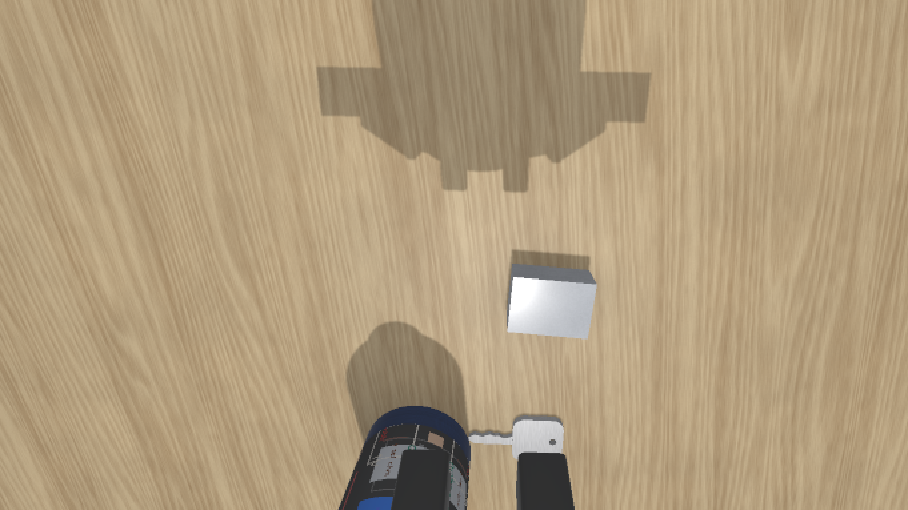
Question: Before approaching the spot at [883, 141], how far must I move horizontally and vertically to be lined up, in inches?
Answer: right by 6.8 and up by 1.8

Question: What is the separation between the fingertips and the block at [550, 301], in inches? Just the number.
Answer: 4.3

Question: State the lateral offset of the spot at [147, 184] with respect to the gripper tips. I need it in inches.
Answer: left by 6.4

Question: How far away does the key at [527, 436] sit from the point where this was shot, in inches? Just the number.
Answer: 9.8

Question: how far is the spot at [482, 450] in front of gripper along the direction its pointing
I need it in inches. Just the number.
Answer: 4.2

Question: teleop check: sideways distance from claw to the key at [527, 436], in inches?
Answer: right by 0.9

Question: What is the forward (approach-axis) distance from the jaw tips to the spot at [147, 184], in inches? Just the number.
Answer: 5.2

